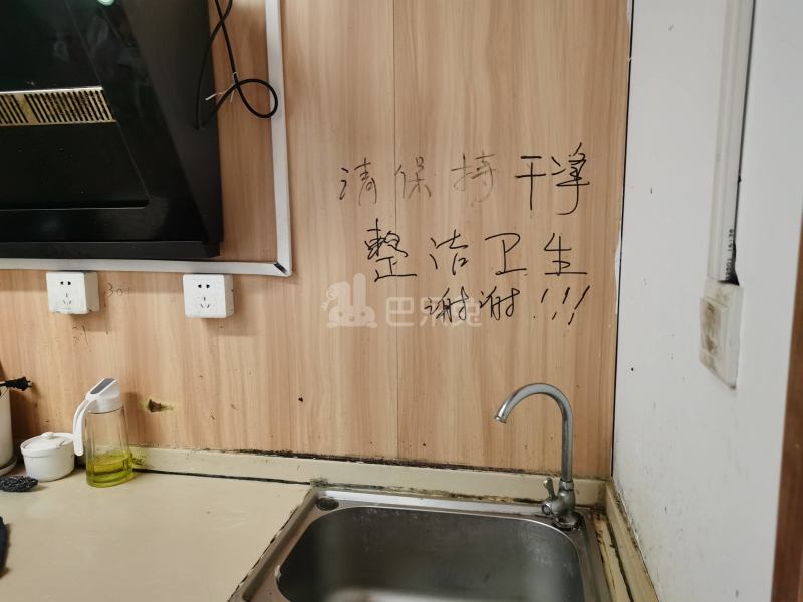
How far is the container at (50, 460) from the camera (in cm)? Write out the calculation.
Edge pixels: (21, 455), (75, 455)
Physical size ≈ 11.4 cm
Apparent size = 75 − 21 = 54 px
Focal length ≈ 630 px
Distance = focal length × physical size ÷ apparent size = 630 × 11.4 ÷ 54 = 133.0 cm
